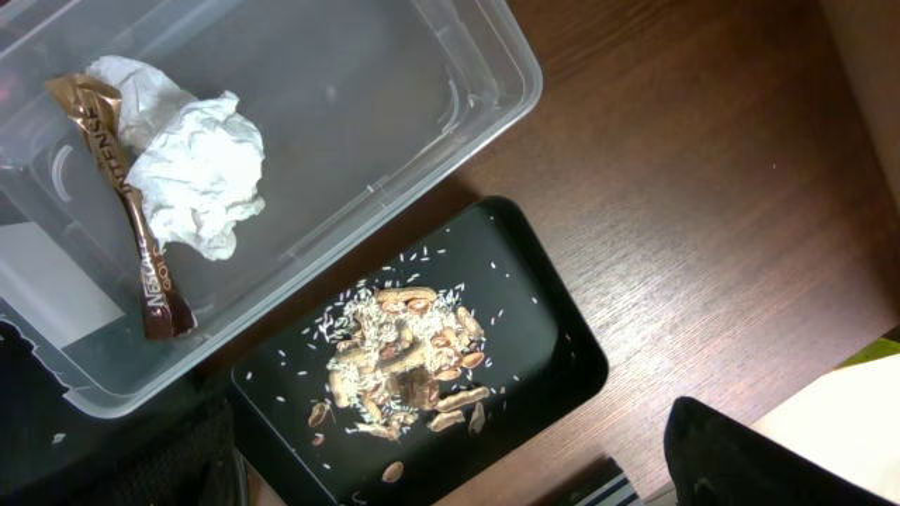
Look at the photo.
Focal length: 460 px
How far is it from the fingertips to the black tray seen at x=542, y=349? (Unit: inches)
The separation between the fingertips and the black tray seen at x=542, y=349 measures 12.5 inches.
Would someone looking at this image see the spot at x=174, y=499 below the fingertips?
Yes.
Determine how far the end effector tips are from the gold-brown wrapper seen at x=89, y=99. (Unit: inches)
The gold-brown wrapper seen at x=89, y=99 is located 11.9 inches from the end effector's fingertips.
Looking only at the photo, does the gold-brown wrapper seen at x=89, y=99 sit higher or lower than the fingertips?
The gold-brown wrapper seen at x=89, y=99 is higher in the photo.
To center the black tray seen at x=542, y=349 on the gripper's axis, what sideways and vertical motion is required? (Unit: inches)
To center the black tray seen at x=542, y=349 on the tool axis, the gripper moves 3.2 inches right and 6.8 inches down.
